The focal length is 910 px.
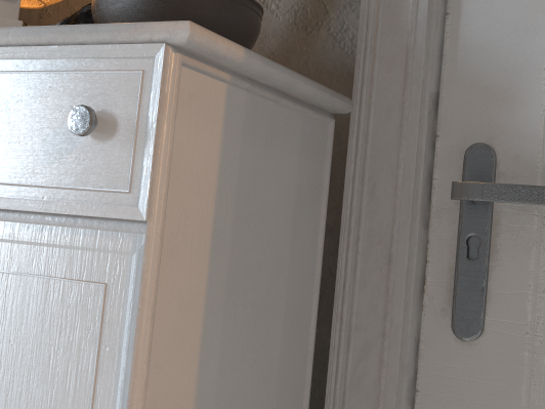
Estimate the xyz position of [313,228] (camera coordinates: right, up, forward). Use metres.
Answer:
(0.05, -0.03, 1.06)

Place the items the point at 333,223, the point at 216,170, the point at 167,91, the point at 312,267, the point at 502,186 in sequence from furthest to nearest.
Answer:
the point at 333,223
the point at 312,267
the point at 502,186
the point at 216,170
the point at 167,91

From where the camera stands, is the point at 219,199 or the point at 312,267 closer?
the point at 219,199

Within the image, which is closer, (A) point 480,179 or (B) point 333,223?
(A) point 480,179

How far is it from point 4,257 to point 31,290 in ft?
0.15

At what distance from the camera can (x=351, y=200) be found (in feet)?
3.59

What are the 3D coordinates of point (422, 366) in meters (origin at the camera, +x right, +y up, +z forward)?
(0.18, -0.19, 1.07)

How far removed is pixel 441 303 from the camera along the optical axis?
3.50 feet

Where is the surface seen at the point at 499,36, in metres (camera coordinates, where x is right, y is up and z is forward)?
(0.27, 0.20, 1.06)

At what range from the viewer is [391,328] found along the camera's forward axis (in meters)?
1.06

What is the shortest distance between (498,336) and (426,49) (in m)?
0.35

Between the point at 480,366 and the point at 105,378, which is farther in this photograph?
the point at 480,366

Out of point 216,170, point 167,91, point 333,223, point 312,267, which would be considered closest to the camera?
point 167,91

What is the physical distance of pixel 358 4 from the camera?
1176mm

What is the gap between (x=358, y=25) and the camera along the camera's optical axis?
117 centimetres

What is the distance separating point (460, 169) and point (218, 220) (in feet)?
1.12

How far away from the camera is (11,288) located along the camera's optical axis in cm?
86

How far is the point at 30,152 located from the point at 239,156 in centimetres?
20

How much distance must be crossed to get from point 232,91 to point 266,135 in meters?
0.08

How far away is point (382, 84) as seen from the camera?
1.09 metres

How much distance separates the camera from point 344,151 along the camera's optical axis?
117 centimetres

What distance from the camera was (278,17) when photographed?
1.23 metres

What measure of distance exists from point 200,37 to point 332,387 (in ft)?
1.59
